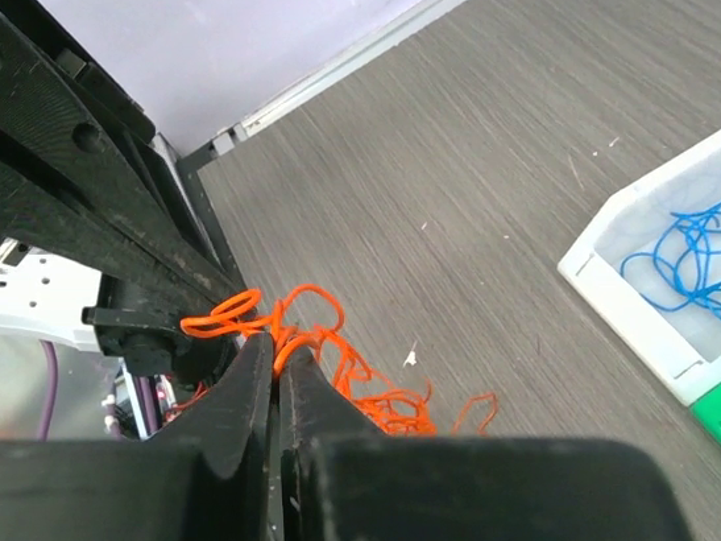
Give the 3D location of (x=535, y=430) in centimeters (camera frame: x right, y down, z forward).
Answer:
(11.9, 11.1, 41.0)

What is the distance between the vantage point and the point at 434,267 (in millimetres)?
492

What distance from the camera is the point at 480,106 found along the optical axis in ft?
1.828

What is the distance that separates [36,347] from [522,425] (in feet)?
1.617

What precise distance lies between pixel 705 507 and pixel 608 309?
0.129 meters

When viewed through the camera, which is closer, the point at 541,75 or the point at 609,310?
the point at 609,310

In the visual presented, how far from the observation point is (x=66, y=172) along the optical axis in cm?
14.7

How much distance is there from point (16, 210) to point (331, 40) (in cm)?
61.8

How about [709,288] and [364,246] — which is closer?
[709,288]

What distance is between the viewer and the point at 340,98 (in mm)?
615

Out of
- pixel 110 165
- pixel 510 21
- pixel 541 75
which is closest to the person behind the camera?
pixel 110 165

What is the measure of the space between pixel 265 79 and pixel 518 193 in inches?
14.11

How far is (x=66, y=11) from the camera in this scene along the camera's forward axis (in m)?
0.529

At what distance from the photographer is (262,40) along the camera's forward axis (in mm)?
656

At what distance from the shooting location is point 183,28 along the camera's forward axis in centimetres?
60.0

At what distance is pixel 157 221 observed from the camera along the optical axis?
0.553 feet

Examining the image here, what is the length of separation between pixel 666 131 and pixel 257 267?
1.190 ft

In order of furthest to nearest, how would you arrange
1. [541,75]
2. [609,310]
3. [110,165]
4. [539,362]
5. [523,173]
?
[541,75] → [523,173] → [539,362] → [609,310] → [110,165]

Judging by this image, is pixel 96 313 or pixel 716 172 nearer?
pixel 96 313

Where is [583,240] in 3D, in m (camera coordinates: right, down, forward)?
(0.150, -0.020, 0.411)

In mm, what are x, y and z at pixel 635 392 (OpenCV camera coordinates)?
(183, 82, 406)

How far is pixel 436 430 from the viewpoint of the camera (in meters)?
0.427

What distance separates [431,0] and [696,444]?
53.3 cm
